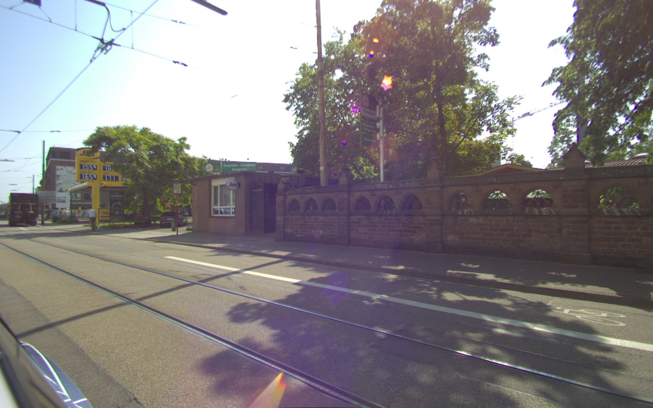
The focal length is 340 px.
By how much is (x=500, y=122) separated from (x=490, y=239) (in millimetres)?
5427

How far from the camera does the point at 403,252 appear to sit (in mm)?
10685

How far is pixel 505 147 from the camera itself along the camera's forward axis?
13.2 meters

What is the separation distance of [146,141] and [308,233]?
2248 centimetres

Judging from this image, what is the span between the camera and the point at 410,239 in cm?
1091

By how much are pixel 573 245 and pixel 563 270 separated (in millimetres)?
980

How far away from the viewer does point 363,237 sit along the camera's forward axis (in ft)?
39.8

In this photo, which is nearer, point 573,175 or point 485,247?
point 573,175

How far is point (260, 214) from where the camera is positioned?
60.2ft

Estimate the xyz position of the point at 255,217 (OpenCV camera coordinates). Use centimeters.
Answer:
(-355, 78, 1837)

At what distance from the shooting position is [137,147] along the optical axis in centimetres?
2829

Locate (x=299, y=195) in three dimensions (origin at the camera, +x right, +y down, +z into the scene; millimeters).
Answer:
(-949, -304, 14365)

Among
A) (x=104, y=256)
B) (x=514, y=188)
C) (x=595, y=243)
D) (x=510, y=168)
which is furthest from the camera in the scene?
(x=104, y=256)

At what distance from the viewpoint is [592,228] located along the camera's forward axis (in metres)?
7.89

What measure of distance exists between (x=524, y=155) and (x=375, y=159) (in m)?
23.5

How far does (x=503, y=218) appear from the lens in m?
9.16

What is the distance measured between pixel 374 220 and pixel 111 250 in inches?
418

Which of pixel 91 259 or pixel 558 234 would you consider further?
pixel 91 259

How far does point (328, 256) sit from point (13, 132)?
1707 cm

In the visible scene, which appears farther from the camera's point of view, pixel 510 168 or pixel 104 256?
pixel 104 256

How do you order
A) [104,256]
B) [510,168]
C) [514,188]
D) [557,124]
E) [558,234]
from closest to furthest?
[558,234] < [514,188] < [510,168] < [104,256] < [557,124]

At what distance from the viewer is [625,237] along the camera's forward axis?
7.53 meters

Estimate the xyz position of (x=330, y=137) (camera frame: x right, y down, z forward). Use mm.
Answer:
(817, -5461, 29364)
